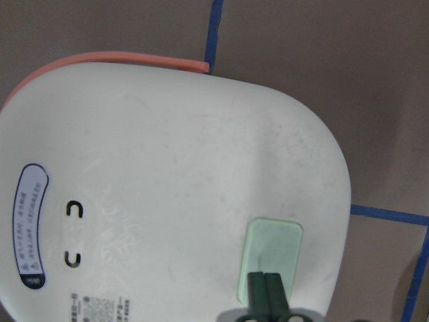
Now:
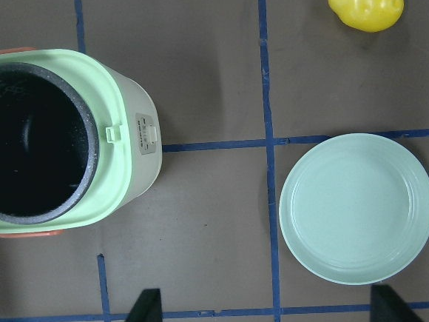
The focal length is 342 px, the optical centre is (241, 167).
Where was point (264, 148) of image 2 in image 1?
[424, 228]
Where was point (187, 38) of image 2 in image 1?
[365, 60]
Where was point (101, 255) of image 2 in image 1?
hidden
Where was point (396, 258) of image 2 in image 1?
out of view
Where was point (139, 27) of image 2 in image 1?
[302, 29]
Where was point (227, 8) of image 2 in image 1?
out of view
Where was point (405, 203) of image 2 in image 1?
out of view
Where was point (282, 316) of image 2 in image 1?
out of view
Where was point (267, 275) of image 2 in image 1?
out of view
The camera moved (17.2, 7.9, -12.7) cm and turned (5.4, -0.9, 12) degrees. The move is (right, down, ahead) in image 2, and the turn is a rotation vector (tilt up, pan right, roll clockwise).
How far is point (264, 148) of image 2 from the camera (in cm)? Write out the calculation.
Match in image 1: (424, 228)
Lens distortion: small
Corrected for the turn = (424, 228) rotated by (-5.4, 0.9, -12) degrees = (446, 221)
Shift in x = 446 − 264 = 182 px
Pixels from centre = 446 − 241 = 205 px
Depth = (focal length × move right − pixels from centre × move ahead) ÷ shift = (342 × 17.2 − 205 × (-12.7)) ÷ 182 = (5882.4 − (-2603.5)) ÷ 182 = 8485.9 ÷ 182 = 46.6 cm
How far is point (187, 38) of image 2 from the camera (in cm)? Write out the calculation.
Match in image 1: (365, 60)
Lens distortion: small
Corrected for the turn = (365, 60) rotated by (-5.4, 0.9, -12) degrees = (346, 71)
Shift in x = 346 − 187 = 159 px
Pixels from centre = 346 − 241 = 105 px
Depth = (focal length × move right − pixels from centre × move ahead) ÷ shift = (342 × 17.2 − 105 × (-12.7)) ÷ 159 = (5882.4 − (-1333.5)) ÷ 159 = 7215.9 ÷ 159 = 45.4 cm
